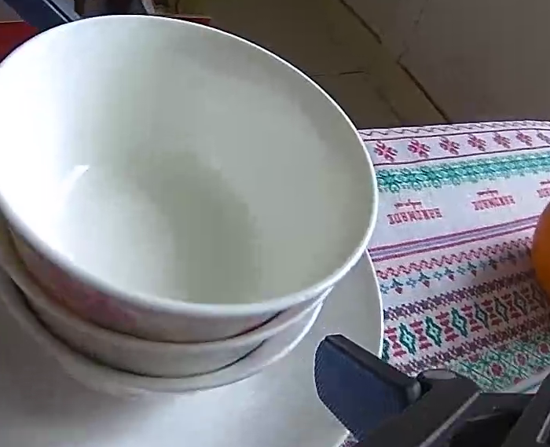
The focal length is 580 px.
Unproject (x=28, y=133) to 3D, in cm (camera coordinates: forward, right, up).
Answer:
(14.9, -6.7, 2.5)

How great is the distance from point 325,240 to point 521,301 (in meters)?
0.207

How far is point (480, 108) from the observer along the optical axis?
114.8 centimetres

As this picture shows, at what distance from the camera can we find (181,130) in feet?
0.649

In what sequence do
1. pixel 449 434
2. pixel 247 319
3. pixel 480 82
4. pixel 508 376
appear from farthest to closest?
pixel 480 82
pixel 508 376
pixel 247 319
pixel 449 434

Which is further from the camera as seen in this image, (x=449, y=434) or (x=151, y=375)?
(x=151, y=375)

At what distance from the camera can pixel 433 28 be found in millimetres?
1206

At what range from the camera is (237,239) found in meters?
0.185

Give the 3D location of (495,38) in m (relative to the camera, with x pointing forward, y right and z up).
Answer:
(1.069, 0.454, 0.351)

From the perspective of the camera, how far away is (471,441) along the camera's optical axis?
8.7cm

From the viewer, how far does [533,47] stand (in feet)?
3.261

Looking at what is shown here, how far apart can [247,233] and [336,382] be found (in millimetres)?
69

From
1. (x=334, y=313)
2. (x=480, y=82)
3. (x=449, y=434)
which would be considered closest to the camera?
(x=449, y=434)

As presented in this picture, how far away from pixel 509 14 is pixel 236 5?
754 mm

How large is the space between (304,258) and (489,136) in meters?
0.293

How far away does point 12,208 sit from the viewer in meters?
0.123

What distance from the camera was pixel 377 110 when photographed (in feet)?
4.463

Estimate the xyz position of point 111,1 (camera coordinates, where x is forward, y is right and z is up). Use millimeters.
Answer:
(994, -287, 412)

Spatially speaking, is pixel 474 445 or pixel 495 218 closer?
pixel 474 445

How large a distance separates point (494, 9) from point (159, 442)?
109.8cm

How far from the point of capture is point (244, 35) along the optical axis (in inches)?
55.52

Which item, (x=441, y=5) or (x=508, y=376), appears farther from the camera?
(x=441, y=5)

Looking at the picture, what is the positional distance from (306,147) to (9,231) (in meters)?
0.096
